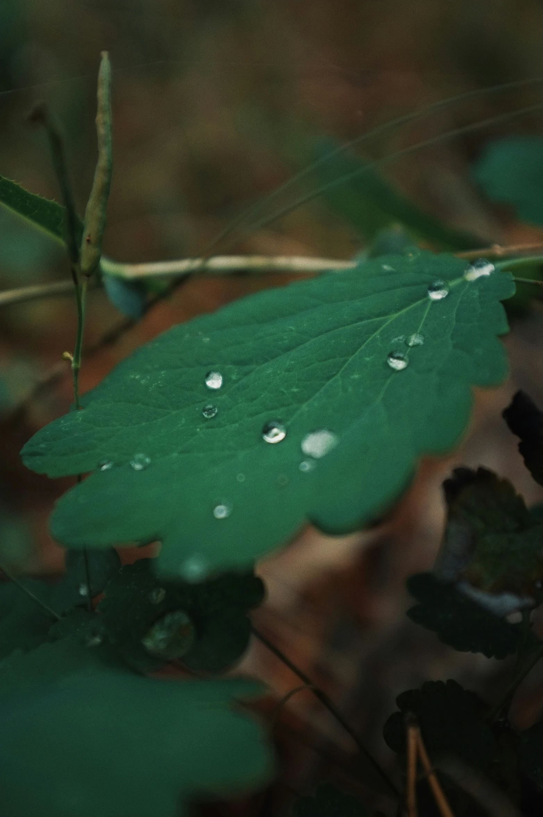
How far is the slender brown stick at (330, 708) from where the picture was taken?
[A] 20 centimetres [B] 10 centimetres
B
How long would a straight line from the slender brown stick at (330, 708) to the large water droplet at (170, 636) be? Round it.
2 centimetres
